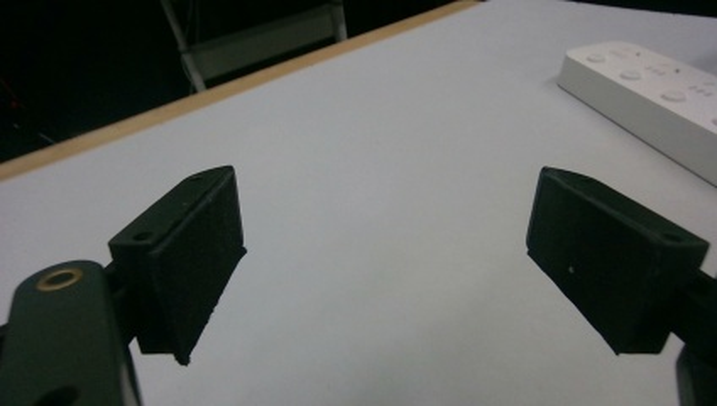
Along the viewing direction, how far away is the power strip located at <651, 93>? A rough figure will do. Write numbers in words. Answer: Twenty-eight centimetres
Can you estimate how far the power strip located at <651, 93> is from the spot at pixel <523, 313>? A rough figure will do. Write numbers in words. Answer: Twenty-two centimetres
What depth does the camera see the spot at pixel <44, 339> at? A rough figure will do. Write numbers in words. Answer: Five centimetres
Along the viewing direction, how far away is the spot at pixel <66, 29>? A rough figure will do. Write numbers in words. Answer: One hundred forty-seven centimetres
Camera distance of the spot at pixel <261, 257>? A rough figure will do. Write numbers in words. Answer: Twenty-five centimetres
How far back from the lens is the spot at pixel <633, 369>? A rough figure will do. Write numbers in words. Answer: Sixteen centimetres
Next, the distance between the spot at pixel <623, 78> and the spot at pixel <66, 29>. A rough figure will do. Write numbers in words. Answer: One hundred ninety-two centimetres
